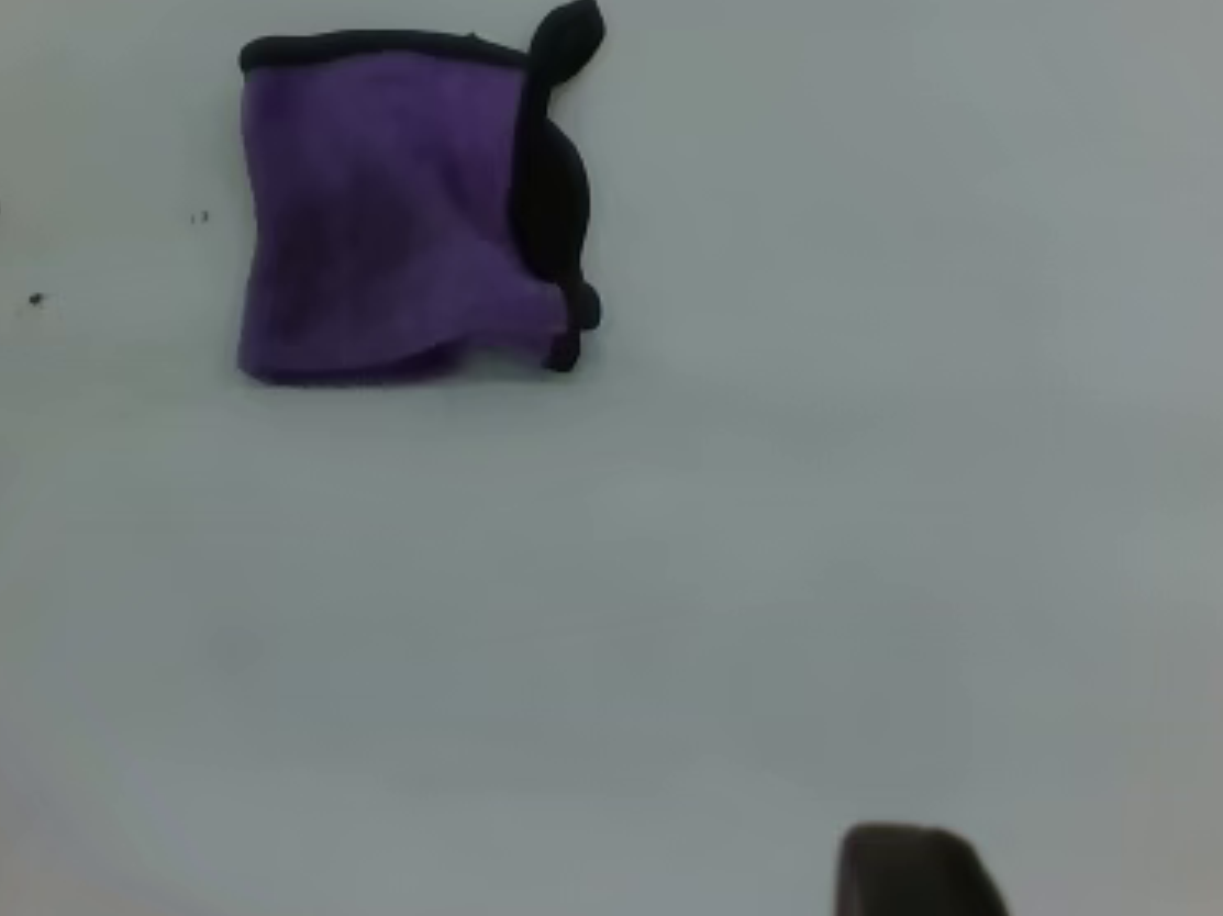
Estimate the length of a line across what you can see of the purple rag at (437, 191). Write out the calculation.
Actual size ≈ 9.8 cm
Edges: (252, 191), (588, 191)
Size in the image = 588 - 252 = 336 px
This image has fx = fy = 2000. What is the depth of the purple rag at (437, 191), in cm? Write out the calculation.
Distance = focal length * actual size / size in the image = 2000 * 9.8 / 336 = 58.3 cm
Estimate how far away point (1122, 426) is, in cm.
54.0
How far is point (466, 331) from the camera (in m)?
0.544
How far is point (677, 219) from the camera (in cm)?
58.5
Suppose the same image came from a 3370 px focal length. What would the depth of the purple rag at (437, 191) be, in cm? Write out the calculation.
Distance = focal length * actual size / size in the image = 3370 * 9.8 / 336 = 98.3 cm
